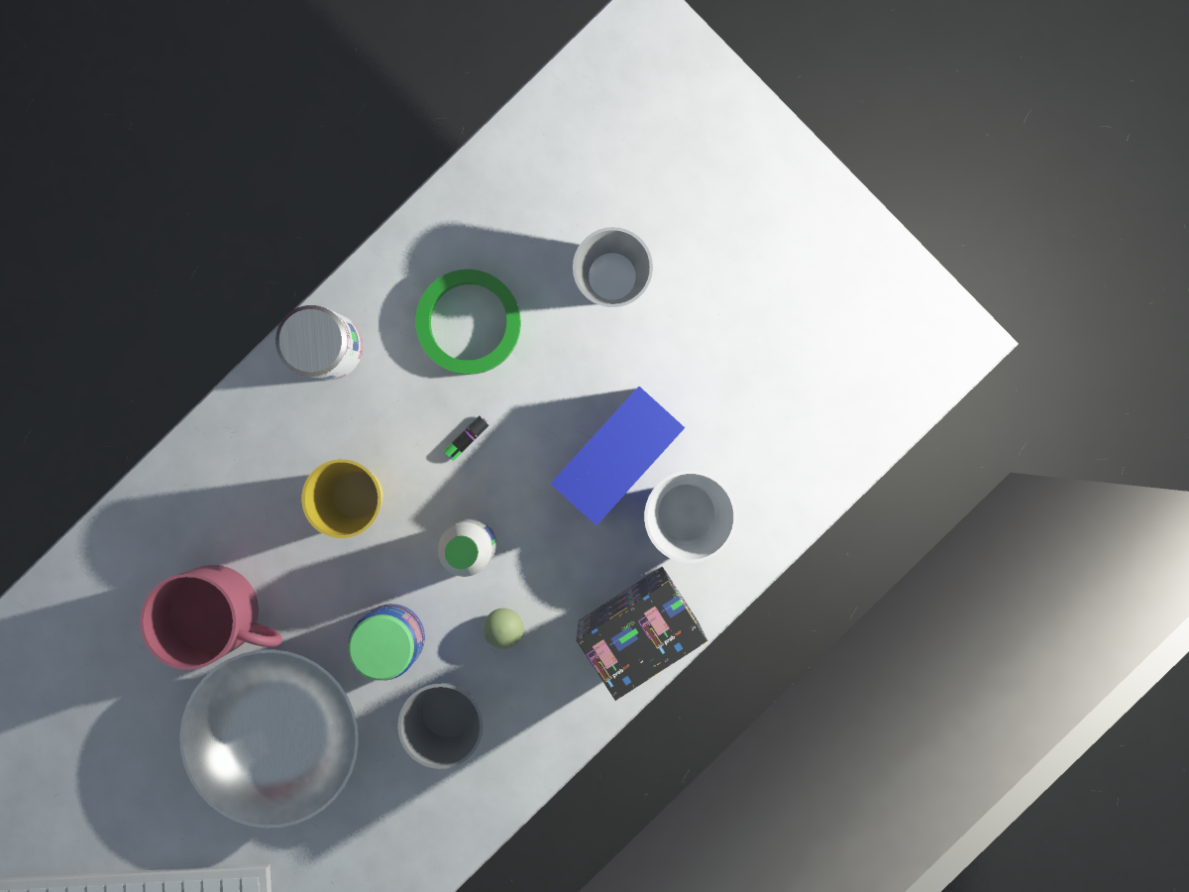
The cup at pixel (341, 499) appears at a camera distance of 182 cm.
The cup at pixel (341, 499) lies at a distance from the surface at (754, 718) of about 94 cm.
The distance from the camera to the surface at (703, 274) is 182 cm.
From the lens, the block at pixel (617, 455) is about 173 cm away.
